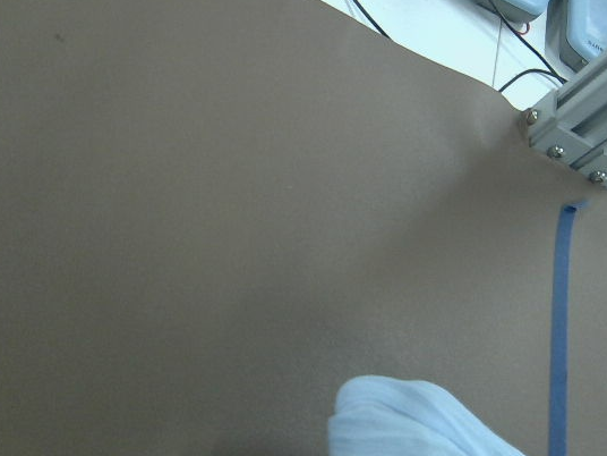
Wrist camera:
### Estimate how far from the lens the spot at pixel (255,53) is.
0.274 m

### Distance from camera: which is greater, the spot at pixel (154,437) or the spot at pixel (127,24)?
the spot at pixel (127,24)

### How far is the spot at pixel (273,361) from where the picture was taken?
0.204 m

